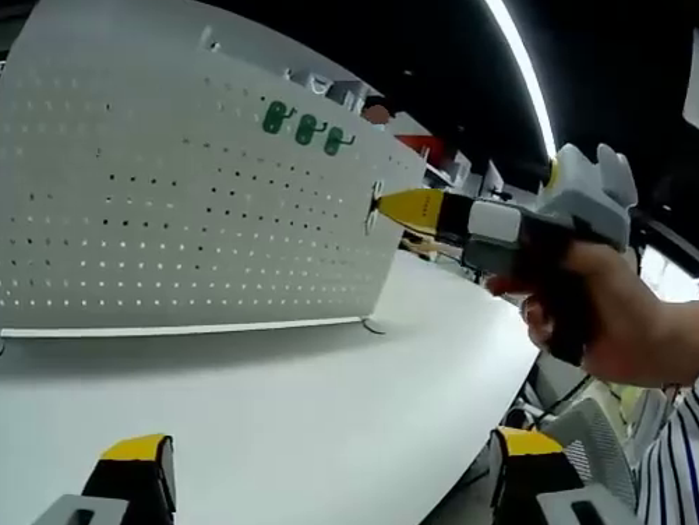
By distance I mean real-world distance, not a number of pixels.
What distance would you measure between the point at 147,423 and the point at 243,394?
0.402 ft

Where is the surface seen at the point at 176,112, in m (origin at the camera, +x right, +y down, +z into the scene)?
(-0.188, -0.176, 0.260)

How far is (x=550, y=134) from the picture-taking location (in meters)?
2.54

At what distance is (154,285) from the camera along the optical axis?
0.32 m

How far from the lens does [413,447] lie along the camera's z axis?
0.31 meters

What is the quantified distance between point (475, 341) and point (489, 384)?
240 millimetres

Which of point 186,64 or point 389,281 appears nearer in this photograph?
point 186,64

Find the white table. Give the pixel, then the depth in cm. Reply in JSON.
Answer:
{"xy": [299, 402], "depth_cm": 32.5}

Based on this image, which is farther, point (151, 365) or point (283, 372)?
point (283, 372)

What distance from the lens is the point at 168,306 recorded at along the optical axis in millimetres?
339

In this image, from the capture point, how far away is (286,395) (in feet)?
1.08

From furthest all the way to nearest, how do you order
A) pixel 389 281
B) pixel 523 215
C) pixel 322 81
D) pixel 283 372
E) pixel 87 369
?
pixel 322 81 > pixel 389 281 > pixel 283 372 > pixel 87 369 > pixel 523 215

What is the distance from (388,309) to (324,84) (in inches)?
100.70

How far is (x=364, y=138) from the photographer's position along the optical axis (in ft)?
1.49

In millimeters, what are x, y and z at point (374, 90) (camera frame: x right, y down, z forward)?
(335, -2118, 3179)

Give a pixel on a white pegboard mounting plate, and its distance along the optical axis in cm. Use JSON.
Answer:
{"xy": [145, 193], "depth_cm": 27.3}

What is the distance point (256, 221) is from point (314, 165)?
0.12m

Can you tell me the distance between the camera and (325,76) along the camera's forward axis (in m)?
2.88

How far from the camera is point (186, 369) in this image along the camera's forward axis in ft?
0.99
